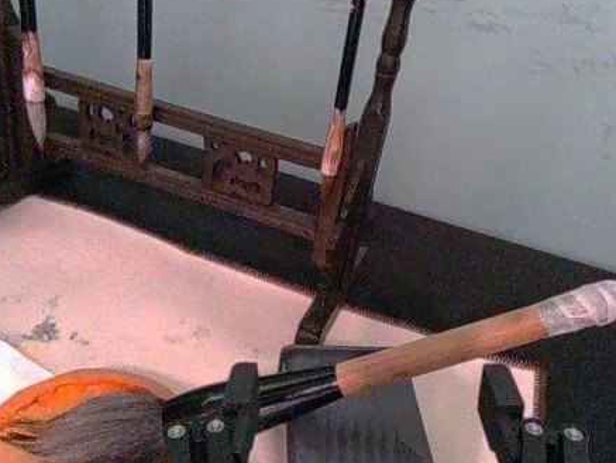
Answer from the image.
[request] Which is farther out, pixel (581, 233) or the brush at (433, 350)?
[reply] Pixel (581, 233)
[request] What is the distance between the camera and pixel (337, 380)?
[reply] Around 22.1cm
[request] What's the depth to pixel (16, 346)?
[reply] Around 31.2cm
[request] quick q: pixel (68, 55) farther from cam than pixel (374, 99)? Reply YES or NO.
[reply] YES
[request] Distance between pixel (581, 233) and the brush at (433, 350) please
[reply] Around 29.7cm
[request] Pixel (272, 312) or pixel (370, 179): which one is farther away from the camera?
[reply] Pixel (272, 312)
